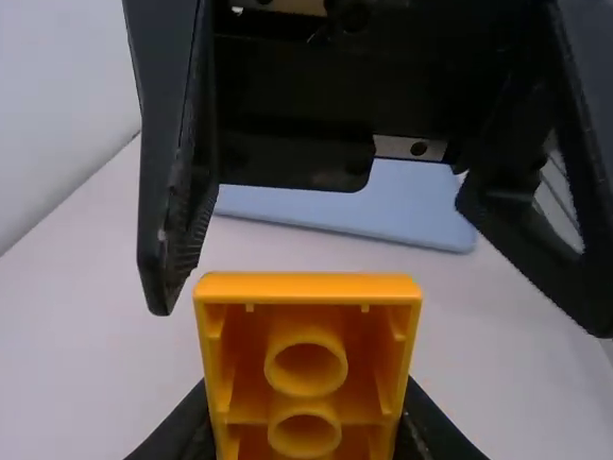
How distant is the spot at pixel (339, 323) from the spot at pixel (588, 337)? Report lengths in centimetres. Roughly is fine. Answer: Just about 50 cm.
what depth is the spot at pixel (238, 448) at
Report lengths in centimetres. Roughly is fine. Answer: It's 7 cm away.
Measure the straight-line distance from the spot at pixel (73, 364) to the spot at pixel (238, 448). Report lengths in centimetres. Roughly is fine. Answer: My estimate is 36 cm.
Quick one: depth of the spot at pixel (328, 17)? Report lengths in centimetres. Roughly is fine. Answer: The spot at pixel (328, 17) sits about 11 cm away.
What is the distance between the camera and the spot at pixel (588, 337)? Report lengths in centimetres. Roughly is fine. Answer: Close to 45 cm.
